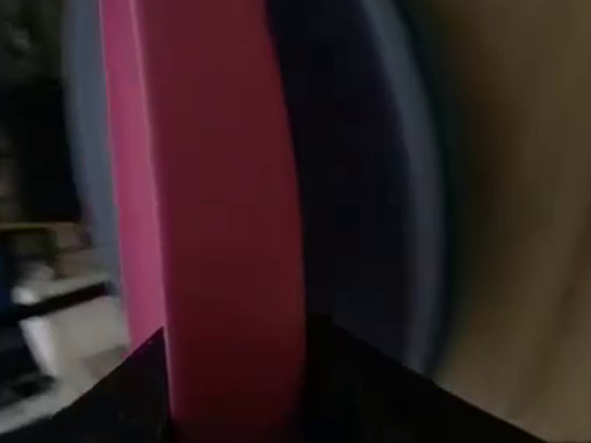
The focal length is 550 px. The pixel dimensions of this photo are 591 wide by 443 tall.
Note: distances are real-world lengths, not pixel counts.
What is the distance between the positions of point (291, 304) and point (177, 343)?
0.017 meters

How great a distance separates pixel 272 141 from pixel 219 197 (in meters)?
0.011

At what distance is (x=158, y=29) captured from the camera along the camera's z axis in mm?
72

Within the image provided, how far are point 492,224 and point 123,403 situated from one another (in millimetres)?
137

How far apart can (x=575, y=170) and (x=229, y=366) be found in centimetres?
13.0

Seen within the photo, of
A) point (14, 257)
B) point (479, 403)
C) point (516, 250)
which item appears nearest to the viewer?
point (516, 250)

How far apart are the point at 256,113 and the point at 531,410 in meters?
0.167

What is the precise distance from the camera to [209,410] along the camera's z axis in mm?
72

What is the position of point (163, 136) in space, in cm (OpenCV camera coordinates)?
(-1.7, -1.1, 7.0)

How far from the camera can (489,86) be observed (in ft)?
0.494

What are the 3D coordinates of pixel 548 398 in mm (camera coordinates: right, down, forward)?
(81, 58, 191)

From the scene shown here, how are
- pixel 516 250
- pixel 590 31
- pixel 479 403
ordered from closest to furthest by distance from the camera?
pixel 590 31 → pixel 516 250 → pixel 479 403

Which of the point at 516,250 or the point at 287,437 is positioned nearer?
the point at 287,437

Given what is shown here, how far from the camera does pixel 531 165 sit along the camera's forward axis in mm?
160

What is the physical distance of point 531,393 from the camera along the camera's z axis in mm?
195

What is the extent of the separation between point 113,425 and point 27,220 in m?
2.116

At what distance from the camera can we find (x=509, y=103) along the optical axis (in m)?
0.151

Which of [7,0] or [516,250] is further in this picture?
[7,0]

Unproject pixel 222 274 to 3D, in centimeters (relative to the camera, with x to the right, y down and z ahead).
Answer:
(-1.0, 0.7, 7.2)

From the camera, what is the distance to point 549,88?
14.7 centimetres

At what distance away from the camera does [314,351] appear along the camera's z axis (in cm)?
8.9

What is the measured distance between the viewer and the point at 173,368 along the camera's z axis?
0.070 meters

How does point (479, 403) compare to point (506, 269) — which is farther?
point (479, 403)
